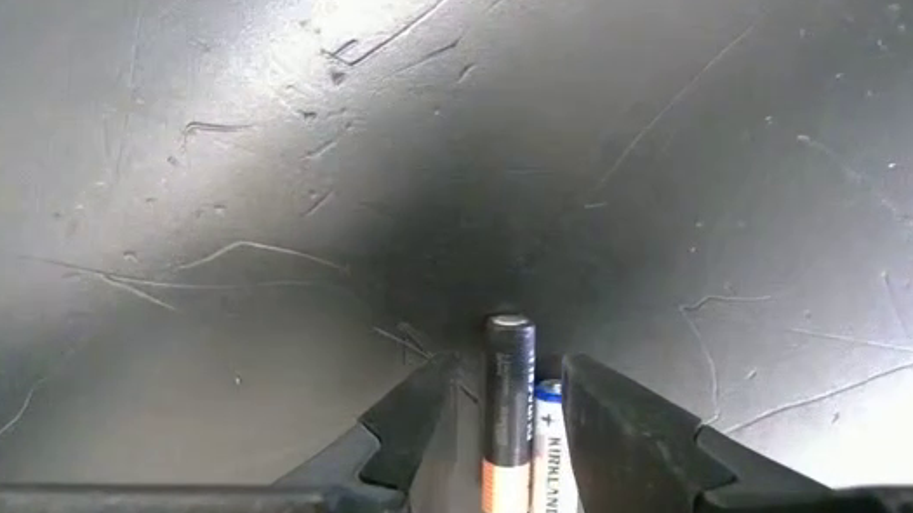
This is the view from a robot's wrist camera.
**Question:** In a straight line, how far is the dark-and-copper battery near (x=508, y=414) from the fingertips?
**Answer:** about 0.008m

